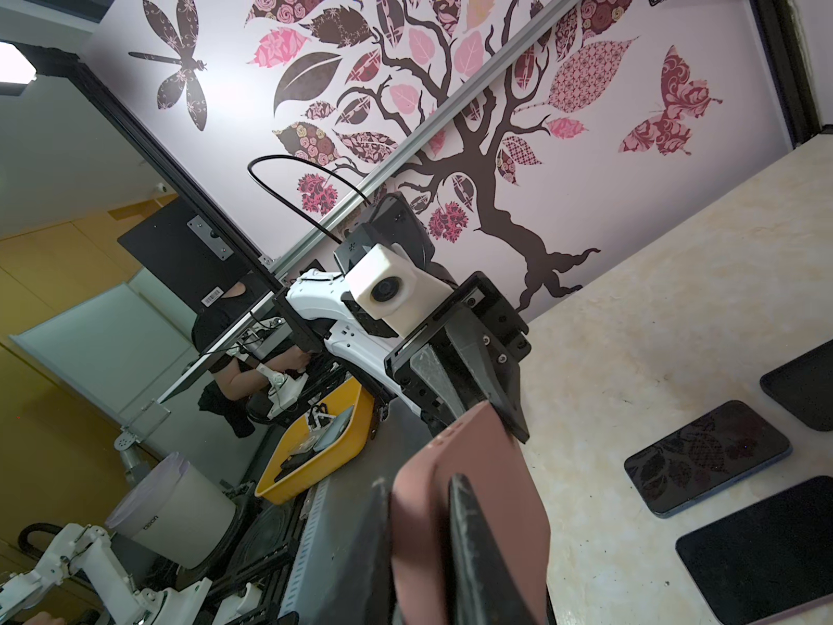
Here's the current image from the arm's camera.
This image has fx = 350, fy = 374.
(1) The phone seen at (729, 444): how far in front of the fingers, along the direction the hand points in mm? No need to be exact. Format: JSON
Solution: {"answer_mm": 201}
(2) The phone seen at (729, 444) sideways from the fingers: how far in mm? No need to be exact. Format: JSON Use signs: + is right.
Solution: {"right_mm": 330}
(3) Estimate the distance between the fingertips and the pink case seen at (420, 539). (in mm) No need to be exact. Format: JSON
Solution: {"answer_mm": 17}
